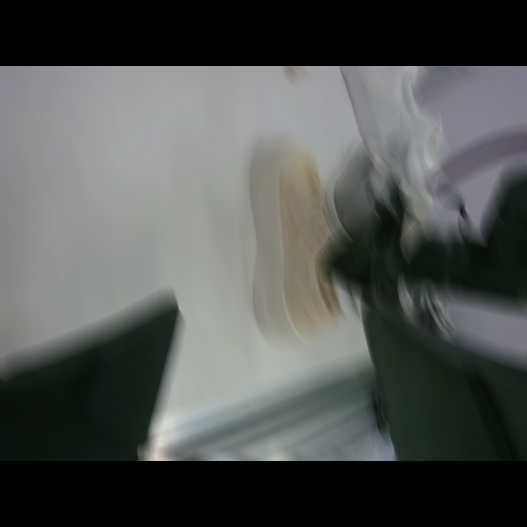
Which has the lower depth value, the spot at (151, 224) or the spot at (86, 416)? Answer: spot at (86, 416)
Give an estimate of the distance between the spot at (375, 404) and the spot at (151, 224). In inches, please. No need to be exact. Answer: 18
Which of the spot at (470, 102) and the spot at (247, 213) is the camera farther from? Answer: spot at (470, 102)
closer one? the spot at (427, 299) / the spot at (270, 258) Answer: spot at (270, 258)
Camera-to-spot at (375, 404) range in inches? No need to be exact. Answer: 21
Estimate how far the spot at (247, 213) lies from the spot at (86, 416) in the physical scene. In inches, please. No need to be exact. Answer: 13
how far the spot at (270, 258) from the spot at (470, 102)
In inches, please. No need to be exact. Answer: 31
